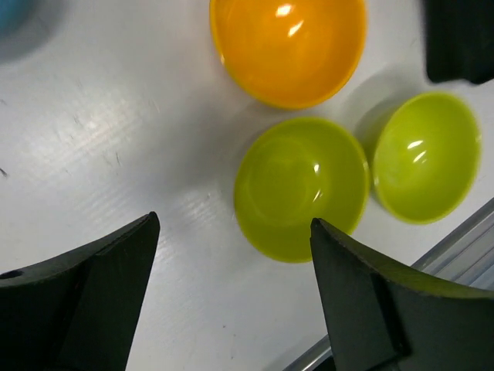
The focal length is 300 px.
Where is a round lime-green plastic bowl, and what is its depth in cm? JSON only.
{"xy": [304, 170], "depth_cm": 27.4}
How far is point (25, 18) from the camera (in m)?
0.202
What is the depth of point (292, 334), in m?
0.314
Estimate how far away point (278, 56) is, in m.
0.237
